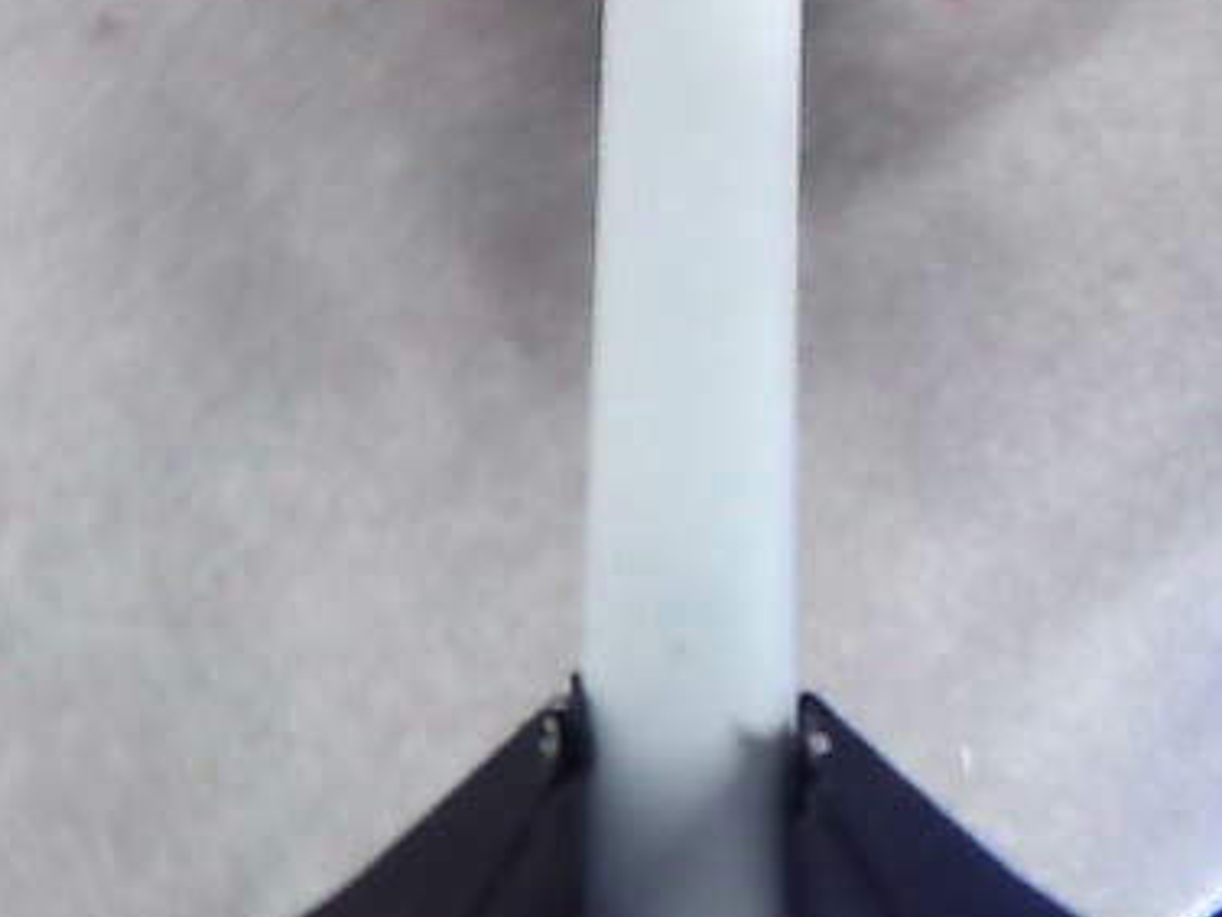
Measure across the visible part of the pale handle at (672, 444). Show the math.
Real size ≈ 1.6 cm
Opposite edges: (589, 443), (794, 446)
Apparent size = √((794 - 589)² + (446 - 443)²) = 205 px
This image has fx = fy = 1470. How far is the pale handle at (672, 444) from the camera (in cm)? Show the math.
Distance from the camera = focal length × real size / apparent size = 1470 × 1.6 / 205 = 11.5 cm
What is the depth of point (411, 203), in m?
0.27
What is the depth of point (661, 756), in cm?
11.5
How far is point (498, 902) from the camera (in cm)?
9.5
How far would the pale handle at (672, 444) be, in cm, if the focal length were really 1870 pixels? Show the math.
Distance from the camera = focal length × real size / apparent size = 1870 × 1.6 / 205 = 14.6 cm
